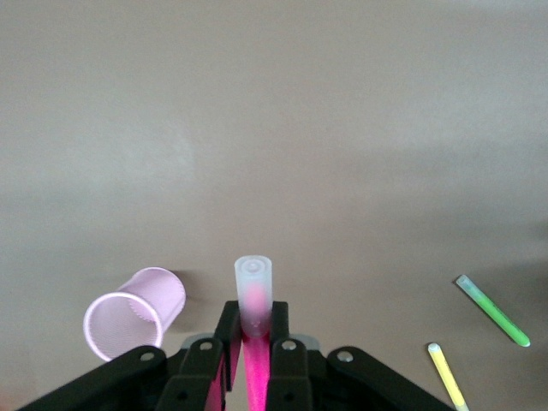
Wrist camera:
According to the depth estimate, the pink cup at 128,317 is four hundred forty-nine millimetres from the camera.
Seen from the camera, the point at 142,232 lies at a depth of four hundred fifty-four millimetres.
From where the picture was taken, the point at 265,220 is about four hundred forty-five millimetres away.
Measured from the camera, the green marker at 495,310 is four hundred forty-two millimetres away.
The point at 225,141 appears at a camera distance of four hundred thirty-one millimetres.
